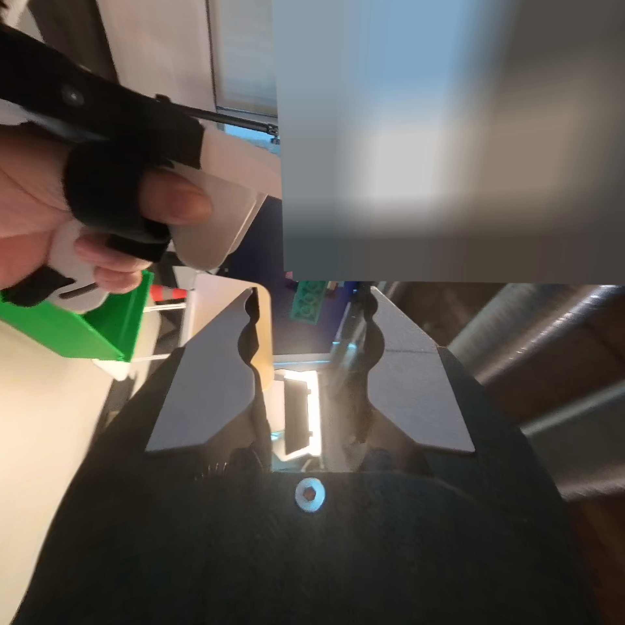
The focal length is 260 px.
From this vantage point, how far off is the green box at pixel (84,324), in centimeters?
Approximately 33.8cm
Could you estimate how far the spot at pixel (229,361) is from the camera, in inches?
Approximately 3.4in
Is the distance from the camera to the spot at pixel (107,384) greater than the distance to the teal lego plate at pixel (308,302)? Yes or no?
Yes
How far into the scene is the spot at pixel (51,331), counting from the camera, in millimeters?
Approximately 355mm
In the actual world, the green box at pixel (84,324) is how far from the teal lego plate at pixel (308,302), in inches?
Approximately 13.7in
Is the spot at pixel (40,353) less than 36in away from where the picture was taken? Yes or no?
Yes
